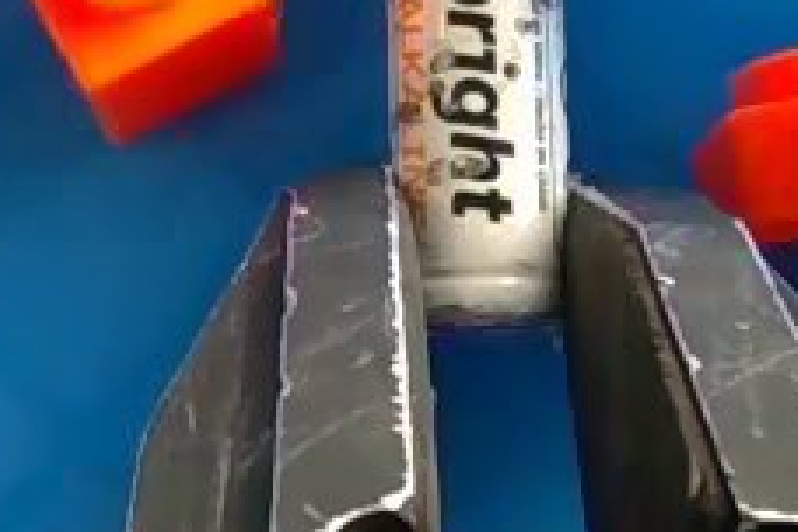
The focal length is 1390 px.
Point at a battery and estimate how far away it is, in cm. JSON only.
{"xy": [470, 12], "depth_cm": 10.2}
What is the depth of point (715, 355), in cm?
7.6
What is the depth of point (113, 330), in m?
0.110
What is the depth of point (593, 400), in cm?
9.0
